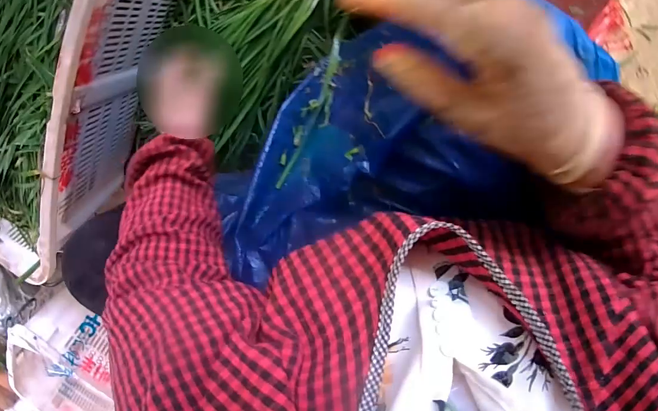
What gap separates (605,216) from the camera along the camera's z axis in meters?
0.159

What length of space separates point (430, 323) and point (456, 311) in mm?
18

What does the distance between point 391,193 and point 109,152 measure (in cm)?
53.3

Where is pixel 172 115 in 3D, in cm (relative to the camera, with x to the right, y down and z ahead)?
(-20.7, -11.9, 44.7)

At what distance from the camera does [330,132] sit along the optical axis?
17.22 inches

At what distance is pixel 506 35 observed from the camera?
5.28 inches

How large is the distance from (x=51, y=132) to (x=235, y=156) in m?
0.357

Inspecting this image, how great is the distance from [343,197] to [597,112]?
0.239m

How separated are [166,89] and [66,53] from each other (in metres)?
0.142

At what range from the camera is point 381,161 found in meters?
0.342

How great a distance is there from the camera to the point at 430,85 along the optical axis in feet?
0.557

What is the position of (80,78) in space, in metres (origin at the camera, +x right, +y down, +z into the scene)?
(-0.329, -0.169, 0.385)

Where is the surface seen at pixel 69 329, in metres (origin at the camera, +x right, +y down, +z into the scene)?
(-0.608, 0.296, 0.670)

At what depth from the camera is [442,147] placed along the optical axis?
310 mm

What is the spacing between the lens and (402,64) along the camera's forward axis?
0.174 meters

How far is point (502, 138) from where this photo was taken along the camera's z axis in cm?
16.7

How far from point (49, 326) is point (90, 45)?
669mm

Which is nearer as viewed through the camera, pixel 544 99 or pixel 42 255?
pixel 544 99

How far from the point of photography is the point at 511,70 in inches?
5.48
